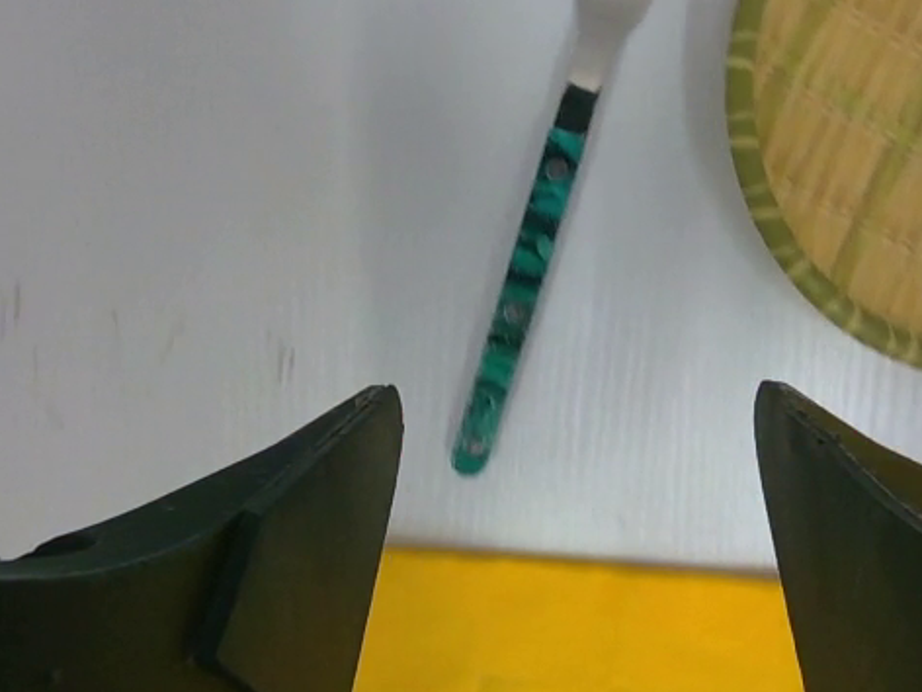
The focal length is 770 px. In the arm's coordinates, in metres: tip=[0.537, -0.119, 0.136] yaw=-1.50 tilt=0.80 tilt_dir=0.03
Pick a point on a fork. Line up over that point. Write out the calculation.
Fork: at (542, 227)
Where the gripper would land: (564, 342)
Offset right in the picture ≈ -0.007 m
Offset up in the picture ≈ 0.038 m
Picture right, in the arm's axes = (cos(yaw), sin(yaw)) = (cos(-1.50), sin(-1.50)) = (0.071, -0.997)
Picture up, in the arm's axes = (-sin(yaw), cos(yaw)) = (0.997, 0.071)
Move = offset right × picture right + offset up × picture up = -0.007 × (0.071, -0.997) + 0.038 × (0.997, 0.071) = (0.037, 0.010) m
New position = tip + move = (0.537, -0.119) + (0.037, 0.010) = (0.574, -0.109) m
Distance to move = √(0.037² + 0.010²) = 0.038 m
Lined up before the move (within 0.02 m)? 0.038 ≥ 0.02, so no
